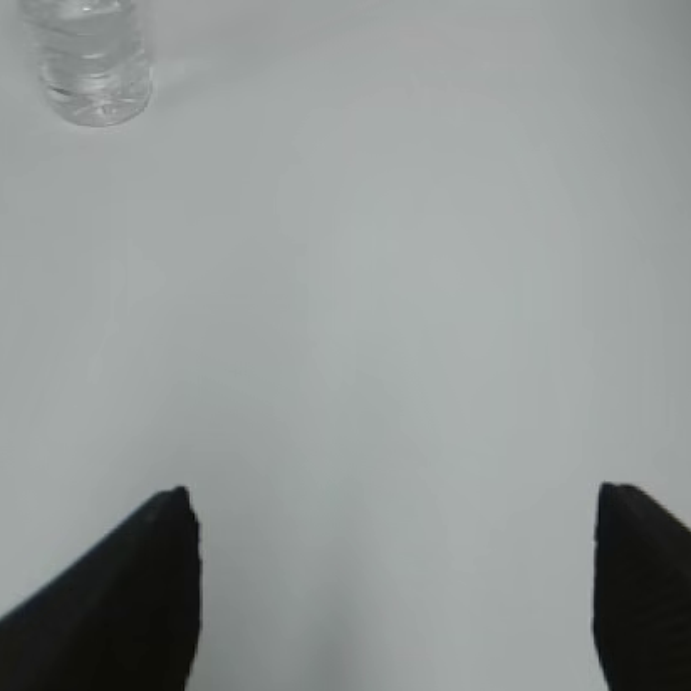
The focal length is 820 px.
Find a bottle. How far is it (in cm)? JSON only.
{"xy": [91, 46], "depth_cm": 45.0}
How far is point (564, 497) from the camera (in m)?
0.381
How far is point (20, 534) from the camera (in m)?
0.348
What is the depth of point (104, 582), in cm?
9.1
